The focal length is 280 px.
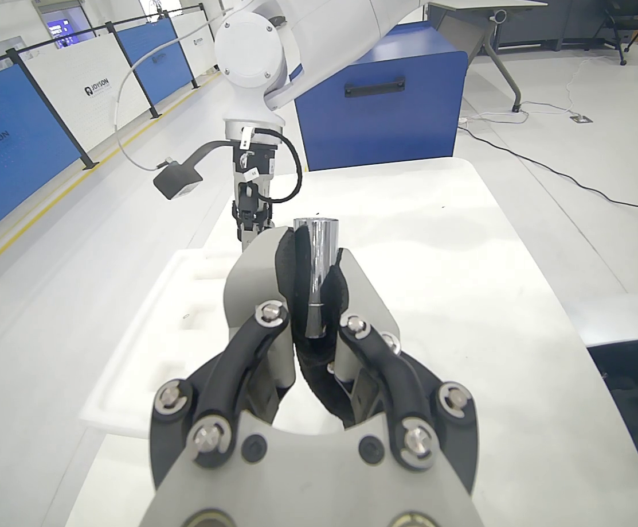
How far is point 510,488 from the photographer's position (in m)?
0.244

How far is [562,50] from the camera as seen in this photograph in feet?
10.441

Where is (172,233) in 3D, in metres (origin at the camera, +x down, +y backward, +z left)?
(-0.187, -1.677, 0.913)

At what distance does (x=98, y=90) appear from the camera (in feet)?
9.272

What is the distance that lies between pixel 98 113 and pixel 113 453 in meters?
3.898

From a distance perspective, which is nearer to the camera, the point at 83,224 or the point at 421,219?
the point at 421,219

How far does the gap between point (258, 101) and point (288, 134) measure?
2.388 meters

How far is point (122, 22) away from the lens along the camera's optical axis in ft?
10.375

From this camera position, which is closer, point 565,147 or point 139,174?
point 565,147

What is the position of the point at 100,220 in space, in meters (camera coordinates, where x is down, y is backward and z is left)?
(-0.317, -1.952, 1.633)

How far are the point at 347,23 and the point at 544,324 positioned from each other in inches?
16.77

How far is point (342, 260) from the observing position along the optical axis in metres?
0.124

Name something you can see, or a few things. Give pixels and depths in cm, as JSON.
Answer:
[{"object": "lock", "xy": [321, 252], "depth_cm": 12.3}]

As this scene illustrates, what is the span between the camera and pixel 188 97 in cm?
417.8

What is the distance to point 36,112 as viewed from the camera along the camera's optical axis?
2.221m

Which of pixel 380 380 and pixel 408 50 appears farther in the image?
pixel 408 50

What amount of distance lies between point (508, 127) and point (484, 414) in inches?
94.10

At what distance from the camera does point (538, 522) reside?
0.223 meters
